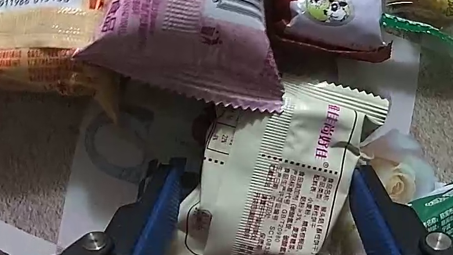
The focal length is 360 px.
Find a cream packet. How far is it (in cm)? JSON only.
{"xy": [276, 194], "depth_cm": 10.9}
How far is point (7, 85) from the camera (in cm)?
10.1
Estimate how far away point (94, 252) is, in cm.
6.9
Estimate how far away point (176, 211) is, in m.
0.11
